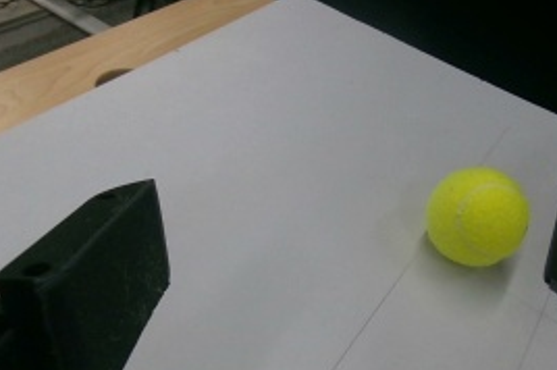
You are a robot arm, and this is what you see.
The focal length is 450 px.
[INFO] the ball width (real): 6.3 centimeters
